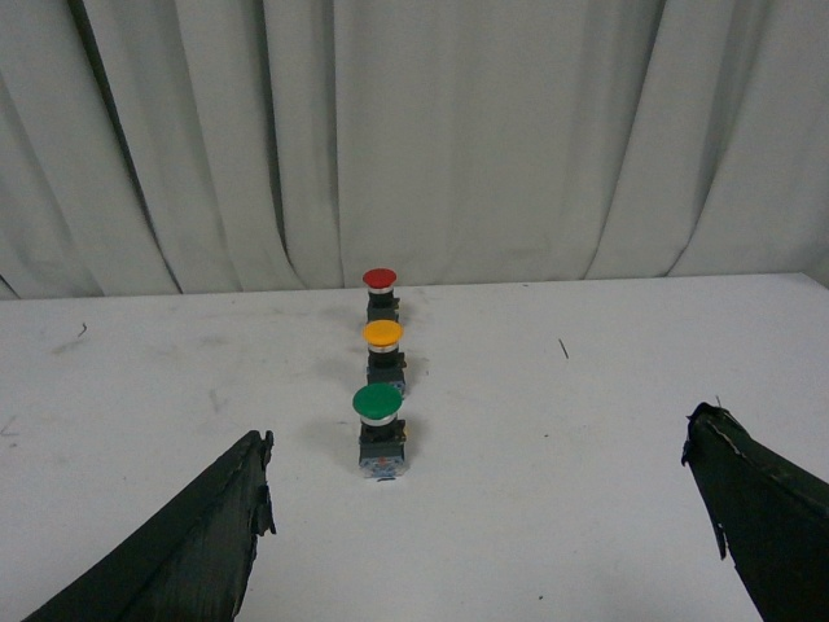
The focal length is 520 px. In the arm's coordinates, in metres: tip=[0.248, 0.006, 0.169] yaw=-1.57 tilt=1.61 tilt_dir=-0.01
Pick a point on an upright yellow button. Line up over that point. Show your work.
Upright yellow button: pixel (384, 336)
Where the gripper would land: below the image
Offset right in the image: about -0.042 m
Offset up in the image: about 0.335 m
Image right, in the arm's axes = (cos(yaw), sin(yaw)) = (cos(-1.57), sin(-1.57)) = (0.001, -1.000)
Image up, in the arm's axes = (-sin(yaw), cos(yaw)) = (1.000, 0.001)
Move = offset right * image right + offset up * image up = -0.042 * (0.001, -1.000) + 0.335 * (1.000, 0.001) = (0.335, 0.042) m
Goal = tip + move = (0.248, 0.006) + (0.335, 0.042) = (0.583, 0.048) m
Distance to move = sqrt(0.335^2 + 0.042^2) = 0.338 m
Lined up to begin with (within 0.02 m)? 0.338 >= 0.02, so no
